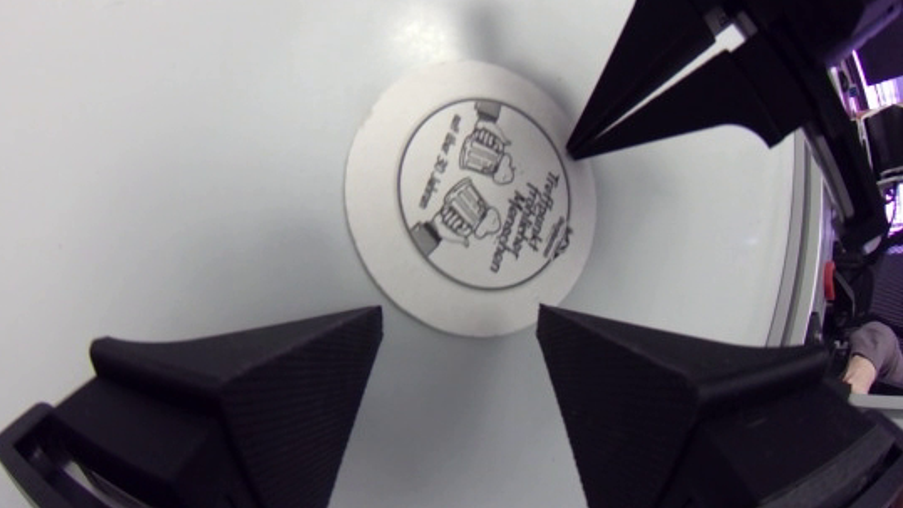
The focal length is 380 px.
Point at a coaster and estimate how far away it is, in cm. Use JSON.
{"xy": [468, 193], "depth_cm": 13.4}
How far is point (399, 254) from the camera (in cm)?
12.2
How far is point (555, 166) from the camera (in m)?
0.150
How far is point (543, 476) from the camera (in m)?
0.136
